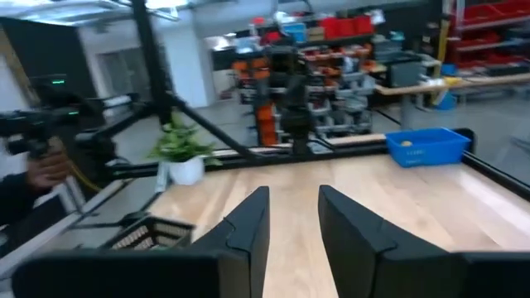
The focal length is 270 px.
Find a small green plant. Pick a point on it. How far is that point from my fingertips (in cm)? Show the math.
Where the fingertips would meet: pixel (292, 196), depth ≈ 10.9 cm
Small green plant: pixel (177, 147), depth ≈ 64.1 cm
Forward = object depth - fingertip depth = 64.1 - 10.9 = 53.2 cm
Right of the fingertips ≈ -22.3 cm
Down from the fingertips ≈ -2.5 cm
Straight-line distance = √(forward² + right² + down²) = √(53.2² + (-22.3)² + (-2.5)²) = 57.7 cm
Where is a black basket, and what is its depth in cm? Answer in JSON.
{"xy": [155, 233], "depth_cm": 45.8}
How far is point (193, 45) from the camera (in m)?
4.82
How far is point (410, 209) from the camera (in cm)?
46.8
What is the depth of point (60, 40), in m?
2.52
